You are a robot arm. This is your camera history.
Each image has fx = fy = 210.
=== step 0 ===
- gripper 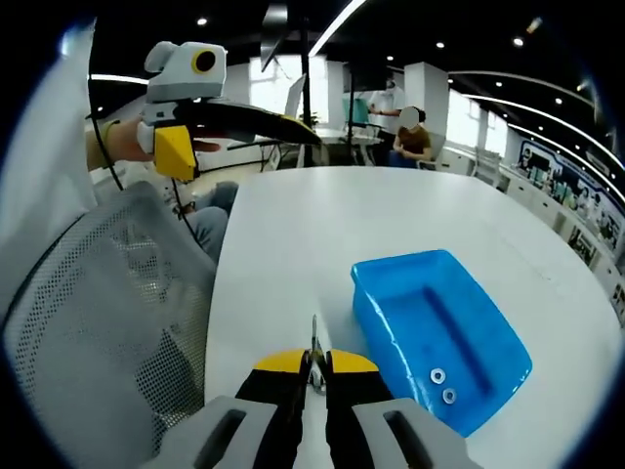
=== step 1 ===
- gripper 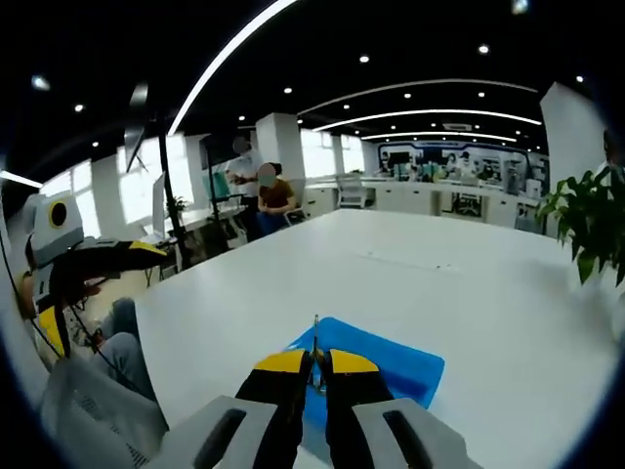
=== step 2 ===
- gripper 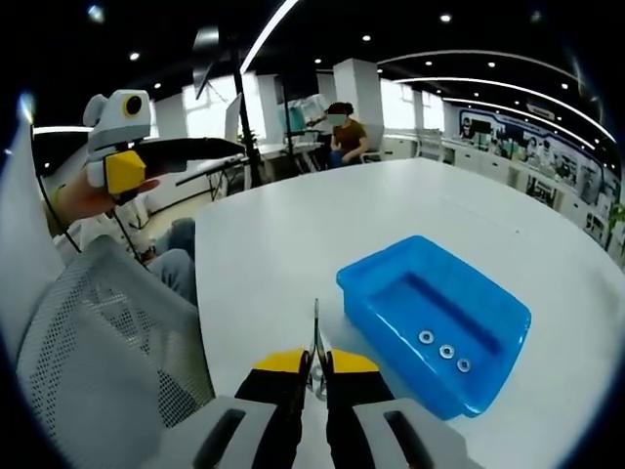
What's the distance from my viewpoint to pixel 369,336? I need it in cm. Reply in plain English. The depth of pixel 369,336 is 16.9 centimeters.
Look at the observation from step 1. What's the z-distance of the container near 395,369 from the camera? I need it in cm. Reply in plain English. The range from the camera to the container near 395,369 is 20.6 centimeters.
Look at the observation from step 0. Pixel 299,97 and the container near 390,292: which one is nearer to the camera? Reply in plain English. Between pixel 299,97 and the container near 390,292, the one more in the foreground is the container near 390,292.
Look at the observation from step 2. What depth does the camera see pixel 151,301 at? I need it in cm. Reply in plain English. Pixel 151,301 lies at roughly 16.5 centimeters from the camera.
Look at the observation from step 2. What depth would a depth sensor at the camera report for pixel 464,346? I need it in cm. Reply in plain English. Pixel 464,346 sits 14.5 centimeters from the camera.
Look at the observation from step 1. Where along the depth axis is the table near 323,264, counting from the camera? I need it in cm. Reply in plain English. The distance between the camera and the table near 323,264 comes out to 54.8 centimeters.
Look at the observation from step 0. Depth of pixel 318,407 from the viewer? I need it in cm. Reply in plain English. Pixel 318,407 is at a depth of 12.5 centimeters.
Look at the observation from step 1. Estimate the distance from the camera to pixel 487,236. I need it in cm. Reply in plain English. The range from the camera to pixel 487,236 is 57.7 centimeters.
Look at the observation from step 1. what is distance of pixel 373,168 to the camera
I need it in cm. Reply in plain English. The z-distance from the camera to pixel 373,168 is 557.4 centimeters.
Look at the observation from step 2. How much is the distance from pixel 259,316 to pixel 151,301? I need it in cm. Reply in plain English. In the real scene, pixel 259,316 and pixel 151,301 are separated by 12.8 centimeters, point to point.
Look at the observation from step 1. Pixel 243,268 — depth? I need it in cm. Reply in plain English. From where the picture was taken, pixel 243,268 is about 57.1 centimeters away.
